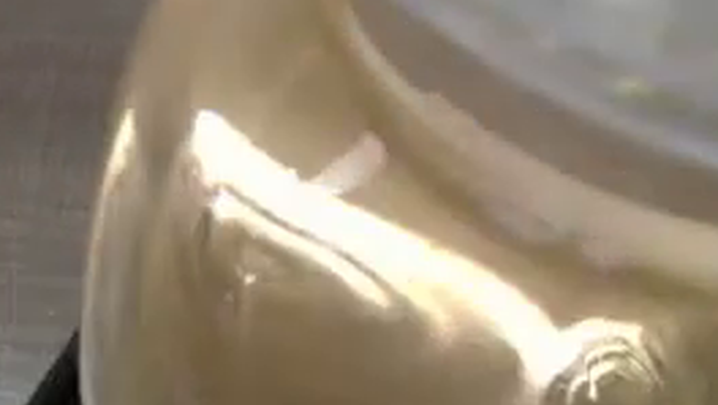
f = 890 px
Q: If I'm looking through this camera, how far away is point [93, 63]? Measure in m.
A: The camera is 0.239 metres from point [93, 63].
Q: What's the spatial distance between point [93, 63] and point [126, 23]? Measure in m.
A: About 0.016 metres apart.
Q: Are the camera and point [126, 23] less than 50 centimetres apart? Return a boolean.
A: True
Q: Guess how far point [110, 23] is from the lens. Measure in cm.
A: Approximately 24.7 centimetres.
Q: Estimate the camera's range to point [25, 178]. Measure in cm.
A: Point [25, 178] sits about 21.8 centimetres away.
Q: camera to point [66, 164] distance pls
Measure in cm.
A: 22.1 centimetres, roughly.
